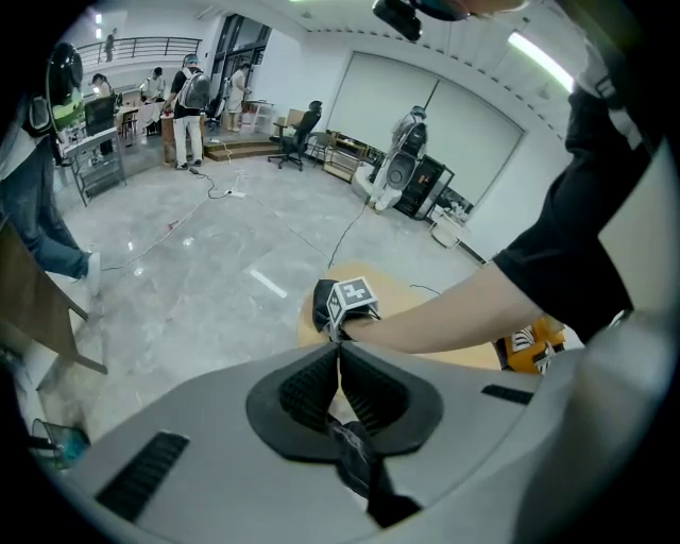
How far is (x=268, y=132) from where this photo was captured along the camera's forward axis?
2898 mm

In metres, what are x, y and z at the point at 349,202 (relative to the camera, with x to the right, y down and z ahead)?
(0.155, -0.921, 2.155)

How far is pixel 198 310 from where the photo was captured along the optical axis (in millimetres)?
695

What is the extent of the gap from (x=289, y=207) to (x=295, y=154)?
80.22 inches

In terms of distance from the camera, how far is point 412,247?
1928mm

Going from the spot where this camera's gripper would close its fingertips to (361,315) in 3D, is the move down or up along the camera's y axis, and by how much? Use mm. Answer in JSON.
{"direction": "down", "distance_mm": 36}

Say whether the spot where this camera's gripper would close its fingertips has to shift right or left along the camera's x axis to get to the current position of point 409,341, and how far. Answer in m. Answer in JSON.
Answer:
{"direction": "right", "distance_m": 0.095}

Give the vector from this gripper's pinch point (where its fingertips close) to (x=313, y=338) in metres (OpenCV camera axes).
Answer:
(-0.073, 0.139, 0.305)

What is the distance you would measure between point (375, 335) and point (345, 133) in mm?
3786

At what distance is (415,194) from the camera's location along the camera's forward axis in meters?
2.474

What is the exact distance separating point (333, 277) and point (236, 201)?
4.816ft

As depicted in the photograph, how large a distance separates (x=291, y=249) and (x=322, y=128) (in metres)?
3.208

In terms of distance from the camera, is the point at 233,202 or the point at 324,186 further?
the point at 324,186

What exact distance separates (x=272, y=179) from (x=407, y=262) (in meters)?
2.010

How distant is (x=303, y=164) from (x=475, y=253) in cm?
386.7

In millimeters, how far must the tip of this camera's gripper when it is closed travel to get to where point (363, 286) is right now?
197

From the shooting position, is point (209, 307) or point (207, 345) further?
point (209, 307)

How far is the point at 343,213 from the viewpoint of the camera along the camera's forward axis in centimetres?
189.3

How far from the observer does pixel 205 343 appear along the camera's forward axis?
617 millimetres

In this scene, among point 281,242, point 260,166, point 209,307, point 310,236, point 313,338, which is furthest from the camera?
point 260,166

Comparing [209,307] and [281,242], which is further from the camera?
[281,242]

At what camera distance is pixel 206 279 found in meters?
0.817

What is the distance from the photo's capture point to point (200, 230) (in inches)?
40.06

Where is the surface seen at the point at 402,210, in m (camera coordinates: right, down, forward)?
(1.145, -1.021, 2.667)

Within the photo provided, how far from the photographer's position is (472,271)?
2.205 metres

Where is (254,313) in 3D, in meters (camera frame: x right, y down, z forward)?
(-0.461, 0.255, 0.814)

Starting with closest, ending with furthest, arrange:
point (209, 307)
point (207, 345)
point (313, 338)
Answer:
point (313, 338)
point (207, 345)
point (209, 307)
